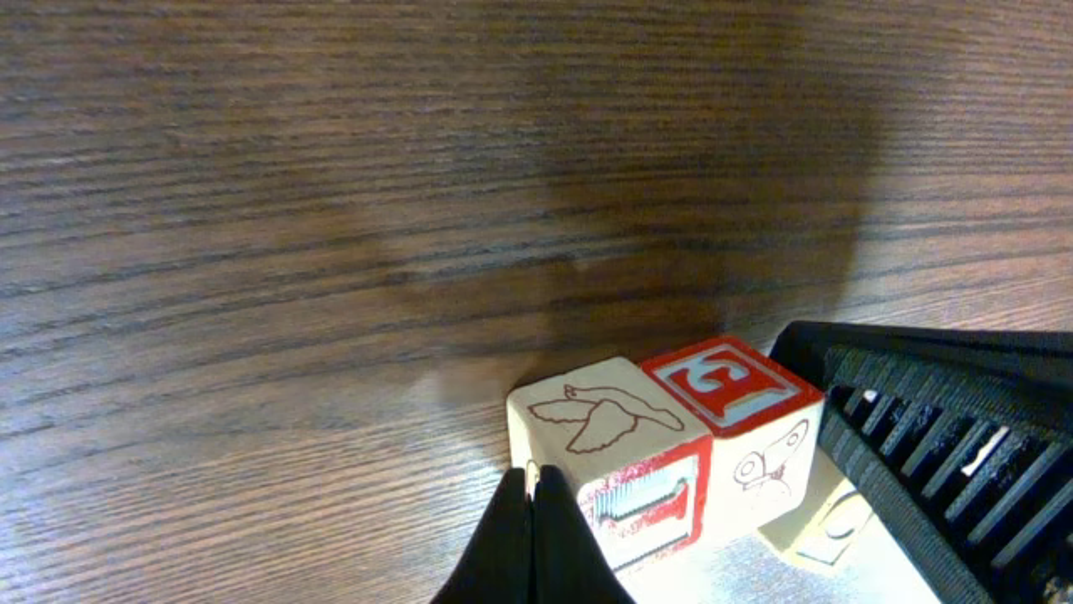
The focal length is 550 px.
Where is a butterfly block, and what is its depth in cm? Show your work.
Location: (597, 425)
Edge pixels: (547, 379), (697, 537)
Apparent span = sqrt((697 - 547)^2 + (537 - 379)^2) = 218 px
Real span: about 4.3 cm
Distance = focal length * real span / apparent span = 550 * 4.3 / 218 = 10.8 cm
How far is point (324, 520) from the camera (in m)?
0.110
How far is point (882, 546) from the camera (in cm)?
23.0
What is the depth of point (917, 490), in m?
0.110
